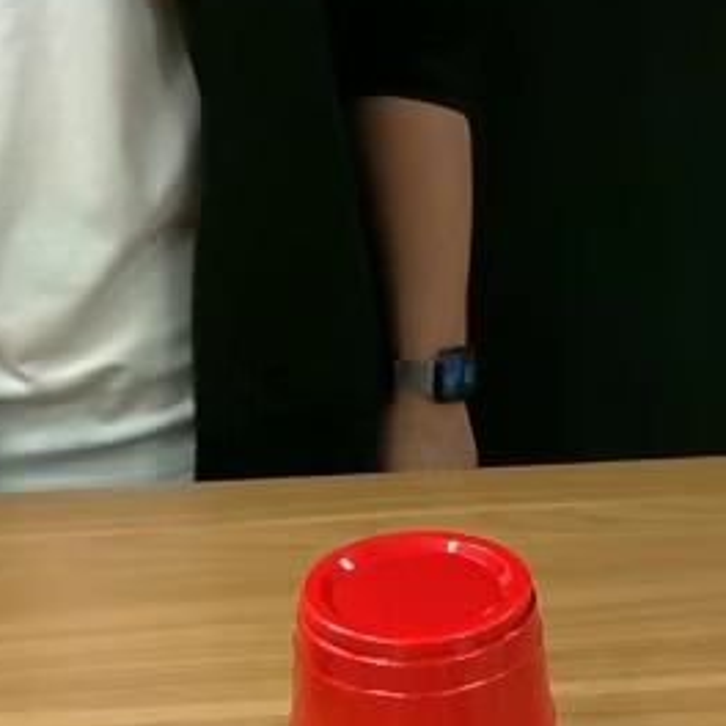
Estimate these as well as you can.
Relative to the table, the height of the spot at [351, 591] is 11.3 cm.
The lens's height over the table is 25.0 cm.
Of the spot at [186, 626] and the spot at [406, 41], the spot at [186, 626] is lower.
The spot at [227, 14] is 25.6 cm above the table.
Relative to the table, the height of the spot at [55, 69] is 23.2 cm.
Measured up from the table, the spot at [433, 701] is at 10.0 cm.
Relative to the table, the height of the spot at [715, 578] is 0.0 cm.
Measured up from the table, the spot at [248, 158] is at 18.0 cm.
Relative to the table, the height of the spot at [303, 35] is 24.4 cm.
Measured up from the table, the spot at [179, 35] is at 24.7 cm.
